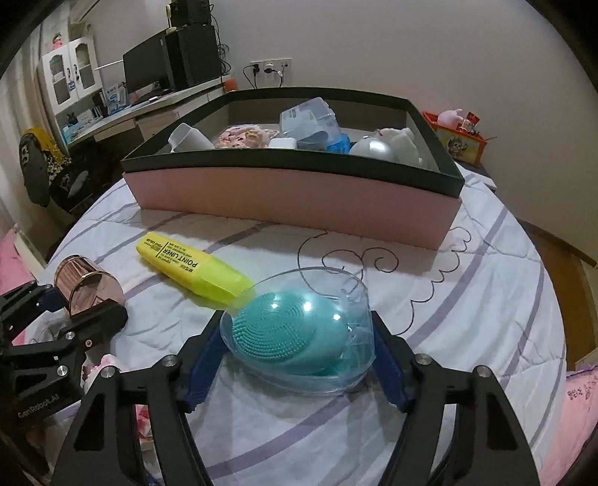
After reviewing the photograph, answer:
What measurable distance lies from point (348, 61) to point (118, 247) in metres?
1.28

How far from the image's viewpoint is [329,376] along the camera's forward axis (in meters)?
0.09

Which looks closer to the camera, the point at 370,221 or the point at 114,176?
the point at 370,221

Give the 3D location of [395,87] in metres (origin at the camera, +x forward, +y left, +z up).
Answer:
(0.874, -0.528, 0.879)

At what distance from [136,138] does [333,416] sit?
241.2 centimetres

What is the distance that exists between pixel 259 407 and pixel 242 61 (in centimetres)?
150.5

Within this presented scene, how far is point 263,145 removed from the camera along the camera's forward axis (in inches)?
7.00

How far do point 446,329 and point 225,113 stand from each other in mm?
386

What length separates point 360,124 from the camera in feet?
0.92

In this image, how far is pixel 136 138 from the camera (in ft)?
5.15

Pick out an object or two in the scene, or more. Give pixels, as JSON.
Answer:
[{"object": "clear case", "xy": [299, 336]}, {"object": "thin black wire", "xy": [373, 261]}, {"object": "canister", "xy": [87, 292]}]

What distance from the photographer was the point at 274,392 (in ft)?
0.32

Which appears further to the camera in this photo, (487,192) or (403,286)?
(487,192)

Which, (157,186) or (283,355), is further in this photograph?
(157,186)

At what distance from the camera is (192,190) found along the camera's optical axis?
0.537 ft

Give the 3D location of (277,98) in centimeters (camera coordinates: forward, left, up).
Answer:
(28.8, 2.5, 23.8)

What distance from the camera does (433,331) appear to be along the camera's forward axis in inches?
4.20

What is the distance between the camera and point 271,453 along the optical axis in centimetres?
7.6
